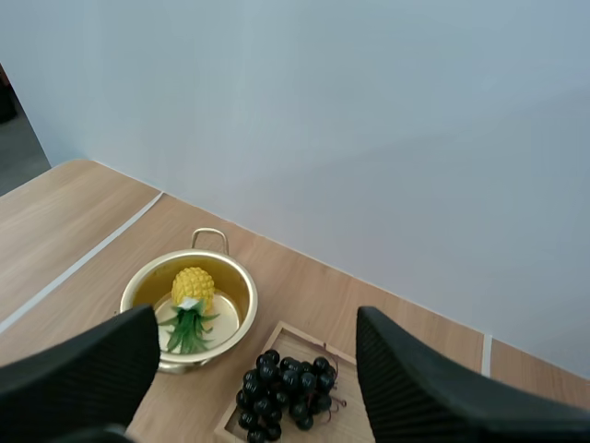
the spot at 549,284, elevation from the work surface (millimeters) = 141
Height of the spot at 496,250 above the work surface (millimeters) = 163
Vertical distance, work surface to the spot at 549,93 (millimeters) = 358
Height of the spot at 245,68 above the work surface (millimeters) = 288
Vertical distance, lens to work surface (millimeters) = 470
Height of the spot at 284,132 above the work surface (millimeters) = 218
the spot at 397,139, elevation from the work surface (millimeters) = 263
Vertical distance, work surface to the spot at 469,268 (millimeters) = 115
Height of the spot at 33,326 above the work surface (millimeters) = 0
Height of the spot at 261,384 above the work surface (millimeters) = 65
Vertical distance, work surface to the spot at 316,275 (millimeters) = 0
